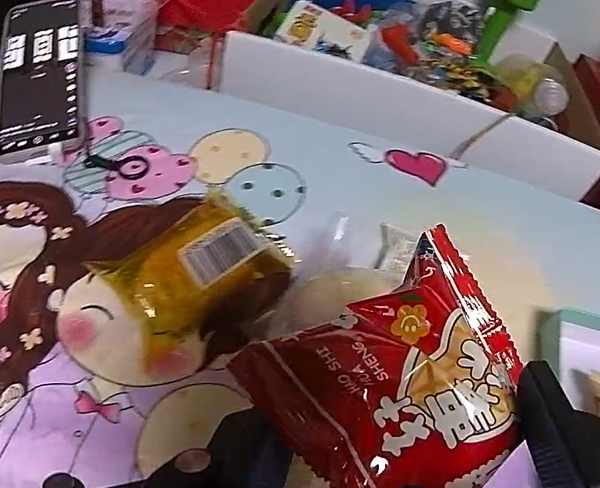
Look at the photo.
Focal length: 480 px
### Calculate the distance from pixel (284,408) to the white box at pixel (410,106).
15.0 inches

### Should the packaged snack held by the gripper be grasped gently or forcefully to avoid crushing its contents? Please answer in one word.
Gently

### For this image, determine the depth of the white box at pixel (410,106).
16.6 inches

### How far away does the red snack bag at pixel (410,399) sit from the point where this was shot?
3.7 inches

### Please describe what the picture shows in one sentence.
A gripper is at a red snack packet above a table with a cartoon-patterned cover, on which a yellow transparent package and a phone are also visible, with a white box of assorted colourful items behind them.

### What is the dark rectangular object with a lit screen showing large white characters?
A smartphone

